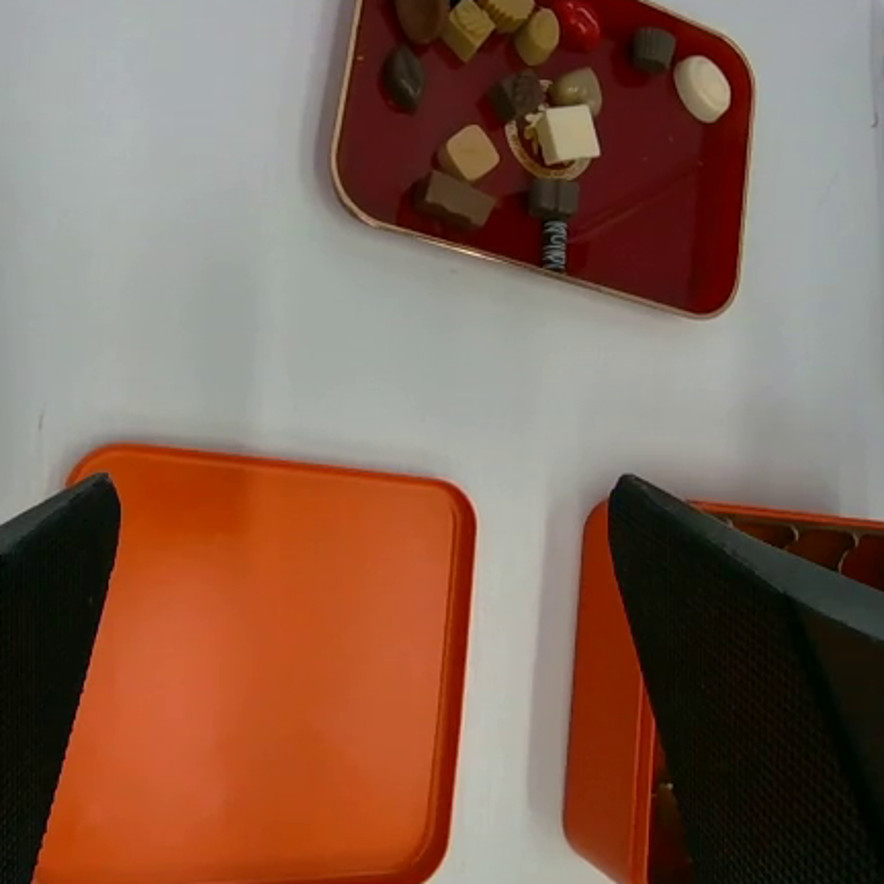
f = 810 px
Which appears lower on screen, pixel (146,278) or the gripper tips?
In the frame, the gripper tips appear lower than pixel (146,278).
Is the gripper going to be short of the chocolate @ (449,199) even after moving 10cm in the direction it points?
yep
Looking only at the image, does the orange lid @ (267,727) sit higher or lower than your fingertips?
The orange lid @ (267,727) is lower in the image.
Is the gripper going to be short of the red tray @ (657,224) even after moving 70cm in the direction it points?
nope
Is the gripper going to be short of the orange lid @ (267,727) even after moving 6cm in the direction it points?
nope
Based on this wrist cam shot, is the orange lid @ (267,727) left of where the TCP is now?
yep
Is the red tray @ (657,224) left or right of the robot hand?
Right.
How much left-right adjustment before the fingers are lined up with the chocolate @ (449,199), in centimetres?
4cm to the right, roughly.
